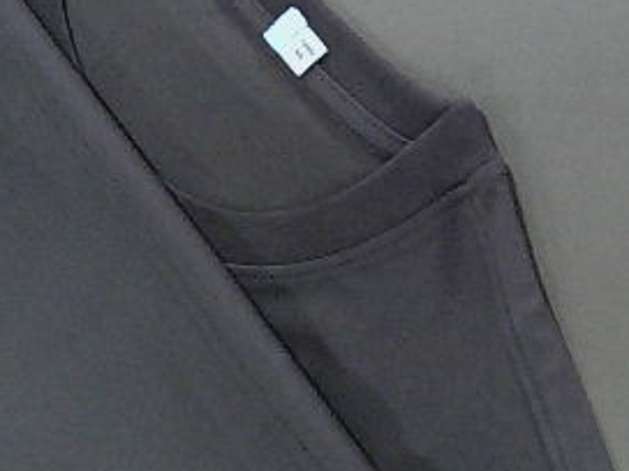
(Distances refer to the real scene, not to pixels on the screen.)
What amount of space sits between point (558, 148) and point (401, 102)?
0.048m

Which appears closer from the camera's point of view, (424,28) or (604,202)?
(604,202)

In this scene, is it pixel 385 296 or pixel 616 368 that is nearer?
pixel 616 368

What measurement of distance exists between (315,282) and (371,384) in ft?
0.112

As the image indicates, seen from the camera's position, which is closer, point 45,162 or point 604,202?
point 604,202

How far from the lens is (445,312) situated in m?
0.300

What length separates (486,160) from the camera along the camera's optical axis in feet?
0.954

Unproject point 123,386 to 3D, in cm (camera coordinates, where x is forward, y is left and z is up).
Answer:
(35.6, 6.0, -4.8)

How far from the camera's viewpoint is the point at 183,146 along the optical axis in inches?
13.43

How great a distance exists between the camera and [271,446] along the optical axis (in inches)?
12.96

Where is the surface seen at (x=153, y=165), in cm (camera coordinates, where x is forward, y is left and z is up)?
(34.8, 5.1, 2.3)

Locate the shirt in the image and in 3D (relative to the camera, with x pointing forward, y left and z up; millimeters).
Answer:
[47,400], at (371, 88, -55)

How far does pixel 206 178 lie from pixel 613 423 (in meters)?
0.143

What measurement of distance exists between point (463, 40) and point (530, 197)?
4.8 centimetres

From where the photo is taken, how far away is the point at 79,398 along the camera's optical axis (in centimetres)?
36.5

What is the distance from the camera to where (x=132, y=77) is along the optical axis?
0.350 meters

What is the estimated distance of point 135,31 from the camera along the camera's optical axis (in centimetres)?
34.8

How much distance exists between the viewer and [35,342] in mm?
373
